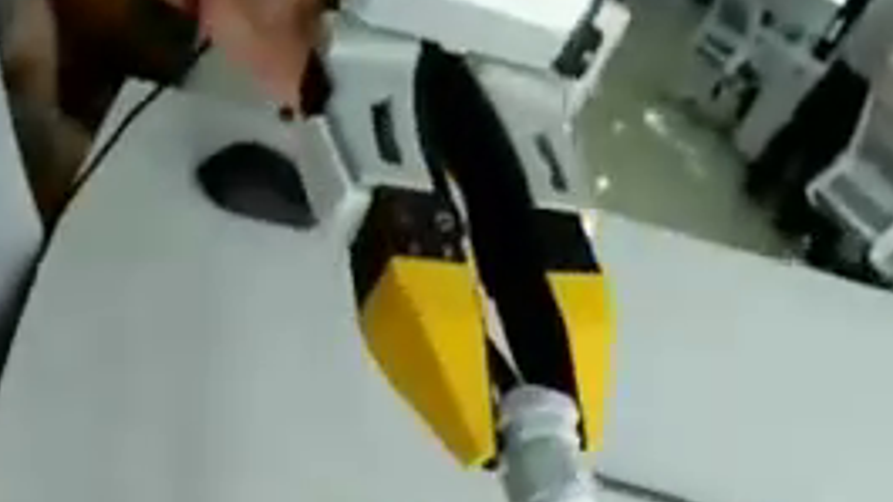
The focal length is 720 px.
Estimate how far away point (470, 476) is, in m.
0.364
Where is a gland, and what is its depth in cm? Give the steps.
Position in the image: (544, 463)
Edge pixels: (500, 462), (582, 442)
Size in the image = sqrt((582 - 500)^2 + (462 - 442)^2) = 84 px
Actual size: about 1.7 cm
Distance from the camera = focal length * actual size / size in the image = 720 * 1.7 / 84 = 14.6 cm
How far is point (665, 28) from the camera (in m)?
4.966
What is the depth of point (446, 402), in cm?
14.7
